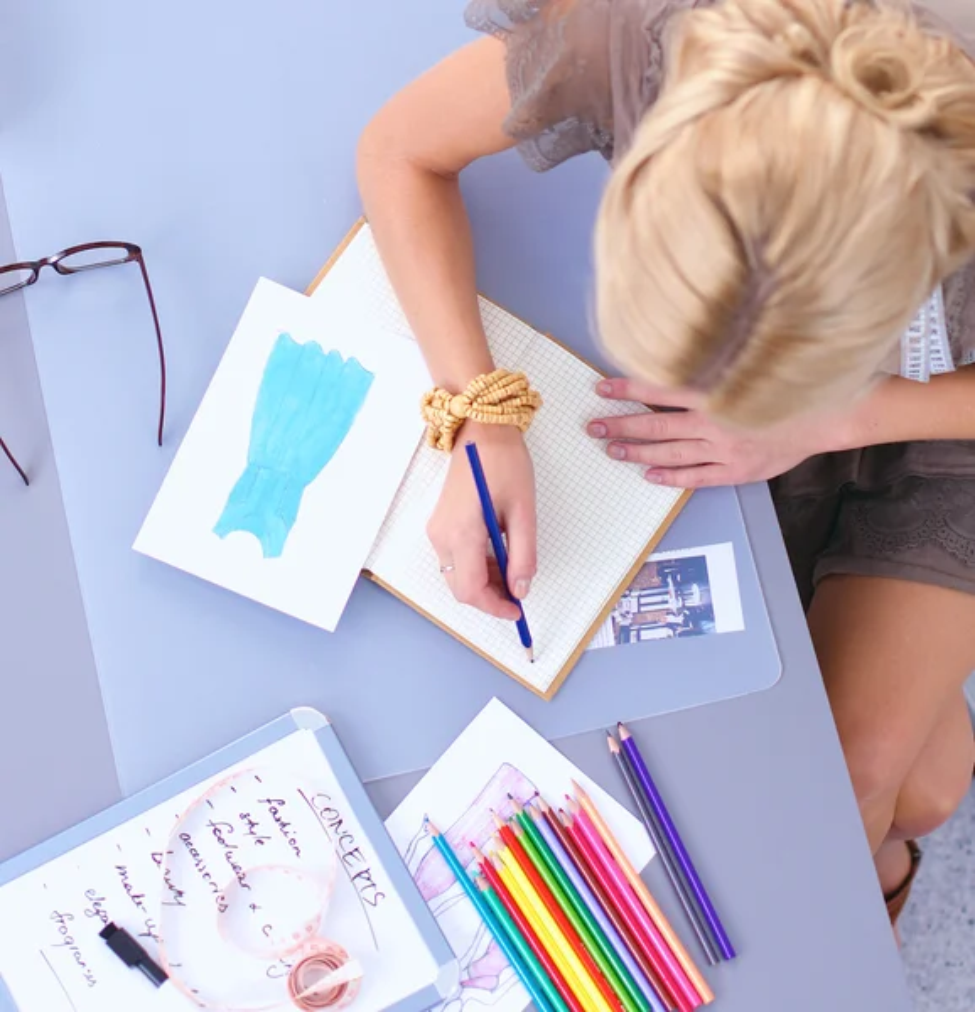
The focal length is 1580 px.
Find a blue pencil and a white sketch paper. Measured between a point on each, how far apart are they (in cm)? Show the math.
Blue pencil: at (498, 542), depth ≈ 104.8 cm
White sketch paper: at (290, 454), depth ≈ 109.0 cm
Difference across the image ≈ 15.5 cm
Depth difference = 109.0 − 104.8 = 4.2 cm
Distance = √(difference across the image² + depth difference²) = √(15.5² + 4.2²) = 16.1 cm
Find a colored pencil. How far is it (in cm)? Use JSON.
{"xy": [675, 844], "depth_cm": 103.9}
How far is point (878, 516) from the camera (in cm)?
122.1
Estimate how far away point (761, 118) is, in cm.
81.0
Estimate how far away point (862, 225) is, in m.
0.815
